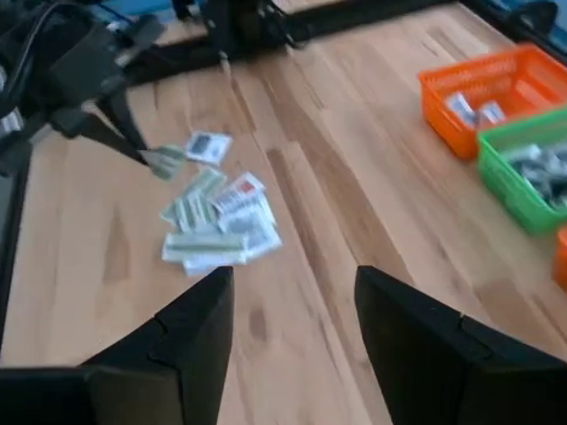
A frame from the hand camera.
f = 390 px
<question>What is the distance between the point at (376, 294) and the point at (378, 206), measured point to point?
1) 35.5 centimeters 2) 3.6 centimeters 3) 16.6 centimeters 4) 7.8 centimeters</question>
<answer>1) 35.5 centimeters</answer>
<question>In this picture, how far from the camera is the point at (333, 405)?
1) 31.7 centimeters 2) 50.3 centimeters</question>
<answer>1) 31.7 centimeters</answer>
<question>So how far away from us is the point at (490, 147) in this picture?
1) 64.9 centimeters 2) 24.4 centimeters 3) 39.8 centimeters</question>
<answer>3) 39.8 centimeters</answer>
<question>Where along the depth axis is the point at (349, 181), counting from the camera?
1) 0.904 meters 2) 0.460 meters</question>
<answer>2) 0.460 meters</answer>
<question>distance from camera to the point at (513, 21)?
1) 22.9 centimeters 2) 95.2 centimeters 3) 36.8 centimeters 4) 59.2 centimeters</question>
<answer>4) 59.2 centimeters</answer>
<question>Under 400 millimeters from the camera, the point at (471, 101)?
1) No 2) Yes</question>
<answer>1) No</answer>
